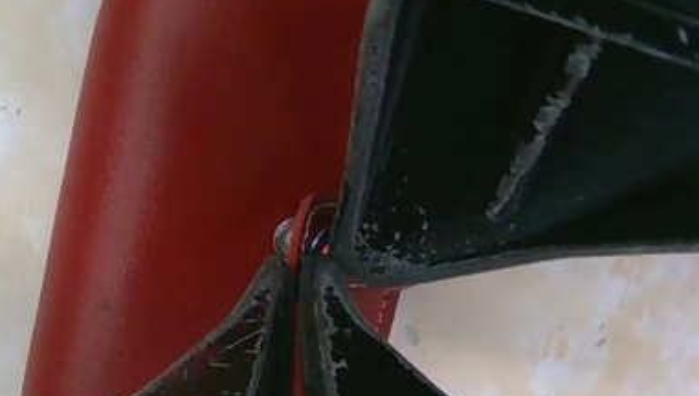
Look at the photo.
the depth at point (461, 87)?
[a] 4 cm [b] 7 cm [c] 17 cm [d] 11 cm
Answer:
[d] 11 cm
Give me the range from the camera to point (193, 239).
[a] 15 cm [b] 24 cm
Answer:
[a] 15 cm
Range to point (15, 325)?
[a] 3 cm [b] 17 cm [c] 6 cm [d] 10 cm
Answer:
[b] 17 cm
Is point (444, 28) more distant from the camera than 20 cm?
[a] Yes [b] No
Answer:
[b] No
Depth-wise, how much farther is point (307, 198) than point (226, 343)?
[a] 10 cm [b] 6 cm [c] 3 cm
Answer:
[b] 6 cm
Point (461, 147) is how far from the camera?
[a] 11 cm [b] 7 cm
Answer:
[a] 11 cm
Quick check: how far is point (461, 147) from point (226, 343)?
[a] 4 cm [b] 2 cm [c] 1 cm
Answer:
[a] 4 cm
